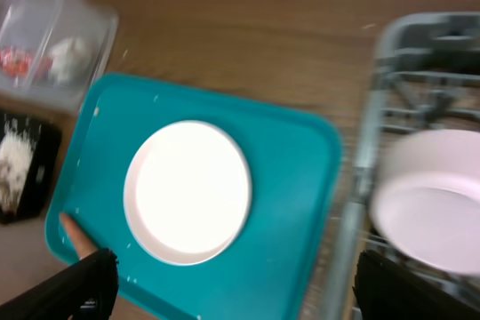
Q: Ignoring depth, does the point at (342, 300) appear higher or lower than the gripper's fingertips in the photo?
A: lower
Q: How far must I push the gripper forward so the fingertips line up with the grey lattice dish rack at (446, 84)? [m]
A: 0.234
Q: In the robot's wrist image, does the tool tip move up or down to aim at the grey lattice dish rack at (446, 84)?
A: up
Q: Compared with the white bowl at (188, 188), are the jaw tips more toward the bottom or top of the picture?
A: bottom
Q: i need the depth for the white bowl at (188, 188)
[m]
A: 0.394
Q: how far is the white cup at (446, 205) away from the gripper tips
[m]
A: 0.179
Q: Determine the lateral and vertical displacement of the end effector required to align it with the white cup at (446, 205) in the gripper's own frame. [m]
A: right 0.146 and down 0.041
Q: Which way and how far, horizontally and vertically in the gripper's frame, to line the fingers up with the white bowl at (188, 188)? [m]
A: left 0.067 and down 0.129
